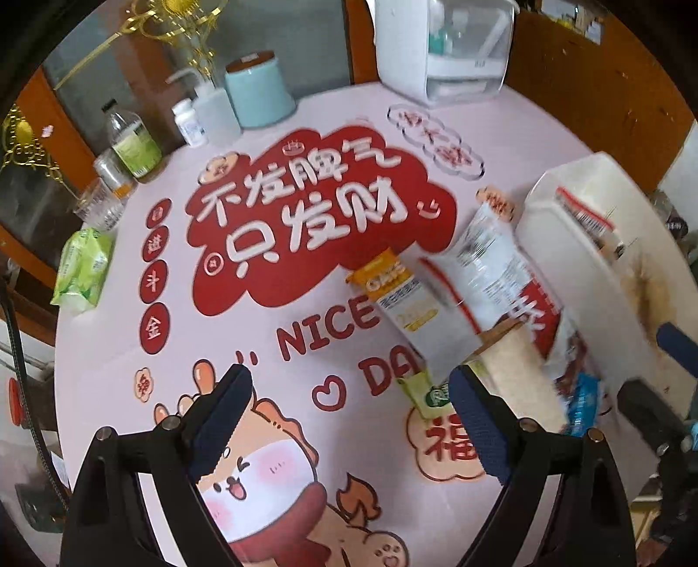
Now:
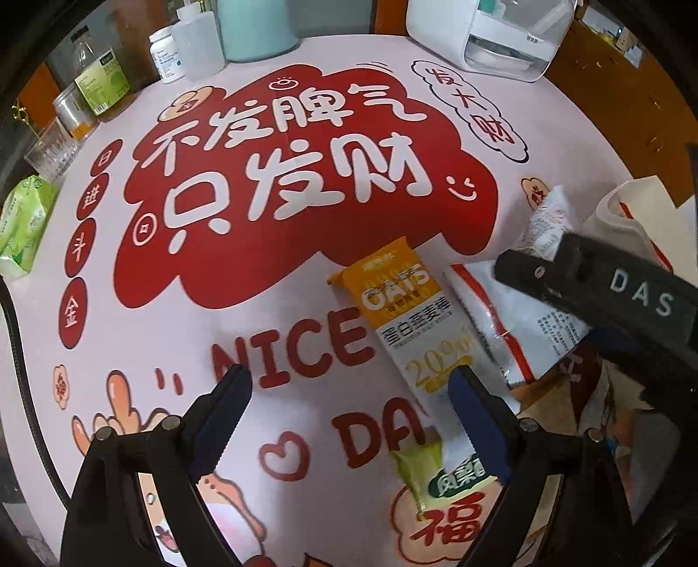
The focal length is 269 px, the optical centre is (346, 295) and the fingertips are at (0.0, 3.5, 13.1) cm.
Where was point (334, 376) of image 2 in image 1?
[356, 336]
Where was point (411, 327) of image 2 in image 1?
[399, 299]
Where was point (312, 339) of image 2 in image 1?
[340, 316]
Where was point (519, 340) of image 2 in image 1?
[471, 305]
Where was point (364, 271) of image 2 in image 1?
[365, 270]
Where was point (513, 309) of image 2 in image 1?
[465, 285]
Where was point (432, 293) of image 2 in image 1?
[408, 276]
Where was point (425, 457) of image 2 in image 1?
[421, 380]
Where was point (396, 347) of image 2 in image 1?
[392, 313]
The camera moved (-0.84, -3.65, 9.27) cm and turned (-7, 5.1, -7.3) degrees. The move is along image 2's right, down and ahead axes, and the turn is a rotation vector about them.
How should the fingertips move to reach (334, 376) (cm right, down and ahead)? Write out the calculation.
Same point in image 1: (356, 336)
Lens distortion: small
Corrected for the turn = (356, 336) rotated by (7, -5.1, 7.3) degrees = (329, 302)
Disparity in y = 302 - 376 = -74 px
Pixels from centre = 302 - 295 = 7 px
Depth = (focal length * move down - pixels from centre * move ahead) / disparity = (269 * (-3.65) - 7 * 9.27) / (-74) = (-981.85 - 64.89) / (-74) = -1046.74 / (-74) = 14.1 cm
Right of the camera = (x - centre x) * depth / focal length = (334 - 346) * 14.1 / 269 = -0.6 cm
Down from the camera = (y - centre y) * depth / focal length = (376 - 295) * 14.1 / 269 = 4.2 cm
Offset = (right, down, depth) - fingertips = (-0.6, 4.2, 14.1) - (0.0, 3.5, 13.1) = (-0.6, 0.7, 1.0) cm
If I closed now, would that point be between the fingertips? maybe
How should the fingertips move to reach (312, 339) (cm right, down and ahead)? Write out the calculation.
Same point in image 1: (340, 316)
Lens distortion: small
Corrected for the turn = (340, 316) rotated by (7, -5.1, 7.3) degrees = (315, 281)
Disparity in y = 281 - 339 = -58 px
Pixels from centre = 281 - 295 = -14 px
Depth = (focal length * move down - pixels from centre * move ahead) / disparity = (269 * (-3.65) - (-14) * 9.27) / (-58) = (-981.85 - (-129.78)) / (-58) = -852.07 / (-58) = 14.7 cm
Right of the camera = (x - centre x) * depth / focal length = (312 - 346) * 14.7 / 269 = -1.9 cm
Down from the camera = (y - centre y) * depth / focal length = (339 - 295) * 14.7 / 269 = 2.4 cm
Offset = (right, down, depth) - fingertips = (-1.9, 2.4, 14.7) - (0.0, 3.5, 13.1) = (-1.9, -1.1, 1.6) cm
If I closed now, would that point be between the fingertips? no
